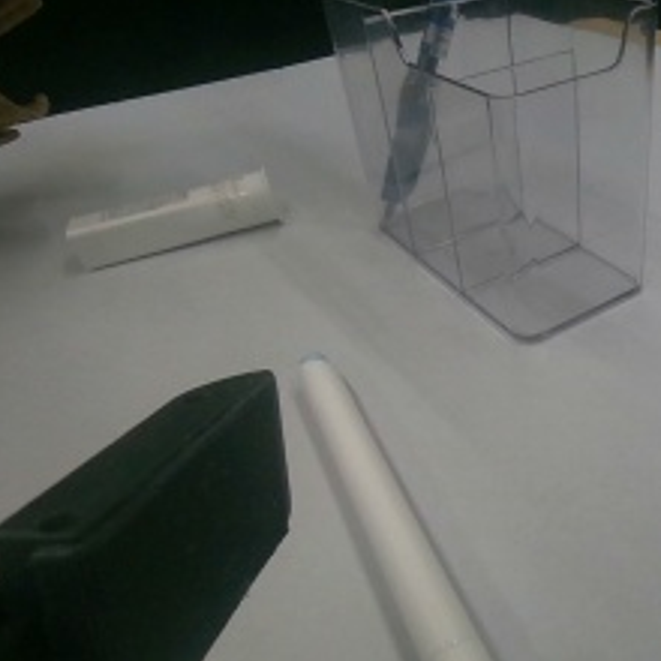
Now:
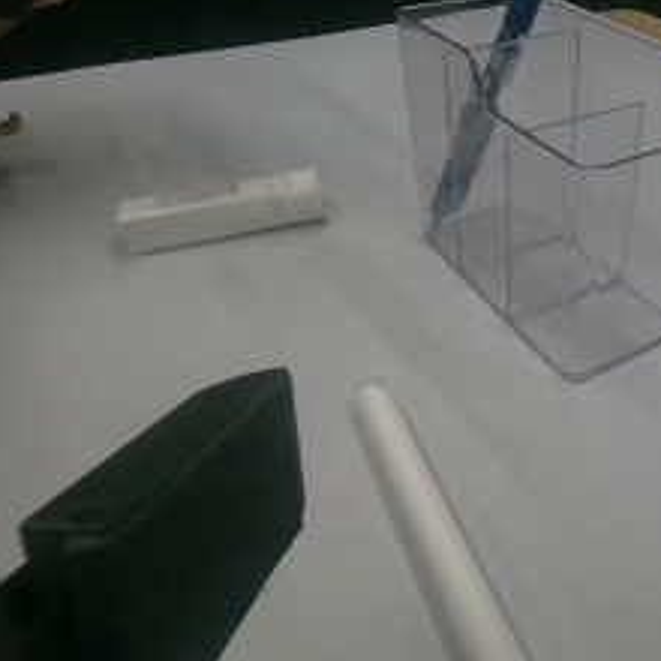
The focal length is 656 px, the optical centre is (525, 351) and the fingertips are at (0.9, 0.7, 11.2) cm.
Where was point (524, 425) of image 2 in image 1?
[477, 390]
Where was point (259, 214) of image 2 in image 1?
[211, 219]
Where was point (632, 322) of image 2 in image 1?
[588, 281]
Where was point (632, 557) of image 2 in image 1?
[592, 509]
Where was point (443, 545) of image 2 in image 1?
[381, 508]
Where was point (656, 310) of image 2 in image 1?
[613, 267]
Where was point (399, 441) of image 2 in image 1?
[339, 411]
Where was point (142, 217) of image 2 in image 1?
[91, 231]
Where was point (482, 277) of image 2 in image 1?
[435, 257]
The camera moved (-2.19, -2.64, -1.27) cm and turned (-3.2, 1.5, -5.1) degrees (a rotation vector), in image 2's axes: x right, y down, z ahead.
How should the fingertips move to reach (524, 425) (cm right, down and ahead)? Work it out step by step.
Same point in image 1: (477, 390)
Lens distortion: small
Corrected for the turn = (477, 390) rotated by (3.2, -1.5, 5.1) degrees = (458, 348)
Shift in y = 348 - 425 = -77 px
Pixels from centre = 348 - 351 = -3 px
Depth = (focal length · move down - pixels from centre · move ahead) / shift = (656 · (-2.64) - (-3) · (-1.27)) / (-77) = (-1731.84 - 3.81) / (-77) = -1735.65 / (-77) = 22.5 cm
Right of the camera = (x - centre x) · depth / focal length = (524 - 525) · 22.5 / 656 = 0.0 cm
Down from the camera = (y - centre y) · depth / focal length = (425 - 351) · 22.5 / 656 = 2.5 cm
Offset = (right, down, depth) - fingertips = (0.0, 2.5, 22.5) - (0.9, 0.7, 11.2) = (-0.9, 1.8, 11.3) cm
Would the fingertips close on that exact spot? no
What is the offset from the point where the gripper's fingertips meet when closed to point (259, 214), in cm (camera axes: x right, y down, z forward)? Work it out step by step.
Same point in image 1: (211, 219)
Lens distortion: small
Corrected for the turn = (211, 219) rotated by (3.2, -1.5, 5.1) degrees = (200, 149)
Shift in y = 149 - 214 = -65 px
Pixels from centre = 149 - 351 = -202 px
Depth = (focal length · move down - pixels from centre · move ahead) / shift = (656 · (-2.64) - (-202) · (-1.27)) / (-65) = (-1731.84 - 256.54) / (-65) = -1988.38 / (-65) = 30.6 cm
Right of the camera = (x - centre x) · depth / focal length = (259 - 525) · 30.6 / 656 = -12.4 cm
Down from the camera = (y - centre y) · depth / focal length = (214 - 351) · 30.6 / 656 = -6.4 cm
Offset = (right, down, depth) - fingertips = (-12.4, -6.4, 30.6) - (0.9, 0.7, 11.2) = (-13.3, -7.1, 19.4) cm
Would the fingertips close on that exact spot? no
